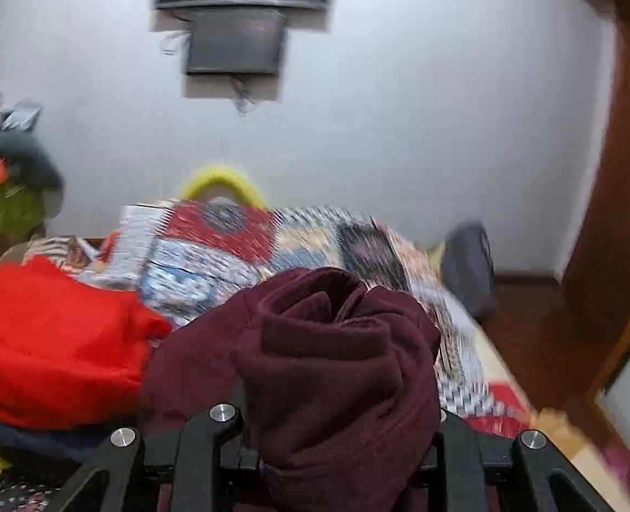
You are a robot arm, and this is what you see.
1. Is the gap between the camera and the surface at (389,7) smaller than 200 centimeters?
Yes.
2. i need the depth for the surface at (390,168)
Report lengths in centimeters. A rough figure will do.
Roughly 147 centimeters from the viewpoint.
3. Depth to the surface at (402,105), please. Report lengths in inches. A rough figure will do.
It's roughly 53 inches from the lens.
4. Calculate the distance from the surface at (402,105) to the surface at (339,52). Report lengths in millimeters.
Roughly 364 millimeters in a straight line.
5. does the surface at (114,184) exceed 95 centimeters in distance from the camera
Yes.
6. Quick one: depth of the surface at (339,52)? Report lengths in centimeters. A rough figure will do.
It's about 122 centimeters away.
